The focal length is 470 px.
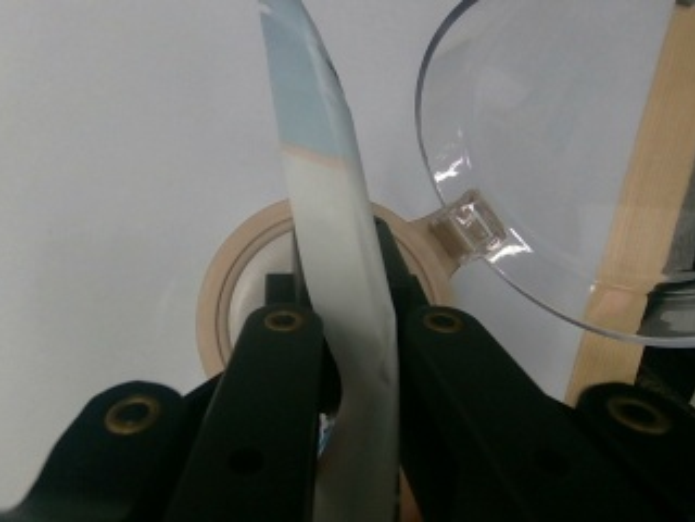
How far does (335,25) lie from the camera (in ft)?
0.823

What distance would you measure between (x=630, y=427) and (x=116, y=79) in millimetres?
260

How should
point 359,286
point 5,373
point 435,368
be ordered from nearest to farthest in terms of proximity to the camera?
point 435,368 → point 359,286 → point 5,373

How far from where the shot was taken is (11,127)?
0.745 feet

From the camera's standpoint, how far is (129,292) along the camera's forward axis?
0.225 meters

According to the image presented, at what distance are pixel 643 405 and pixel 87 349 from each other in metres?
0.228

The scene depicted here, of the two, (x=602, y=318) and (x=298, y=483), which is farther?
(x=602, y=318)

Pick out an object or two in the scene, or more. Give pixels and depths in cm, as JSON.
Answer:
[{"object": "beige tape roll", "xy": [218, 303], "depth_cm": 13.9}, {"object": "pouch", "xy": [333, 205], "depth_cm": 9.6}, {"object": "lid", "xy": [548, 140], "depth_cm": 21.6}]

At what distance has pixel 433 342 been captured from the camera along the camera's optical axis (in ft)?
0.246

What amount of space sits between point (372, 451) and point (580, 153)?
18.5cm

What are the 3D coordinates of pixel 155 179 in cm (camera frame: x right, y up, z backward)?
(-9.8, 4.2, -23.2)

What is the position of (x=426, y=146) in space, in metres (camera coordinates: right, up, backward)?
(0.020, 0.029, -0.122)

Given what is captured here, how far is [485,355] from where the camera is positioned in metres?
0.072

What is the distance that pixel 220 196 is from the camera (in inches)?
9.24

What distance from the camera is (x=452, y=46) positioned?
0.348 ft

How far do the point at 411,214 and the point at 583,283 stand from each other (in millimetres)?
132

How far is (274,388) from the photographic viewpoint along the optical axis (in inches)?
2.48

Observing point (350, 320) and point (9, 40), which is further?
point (9, 40)
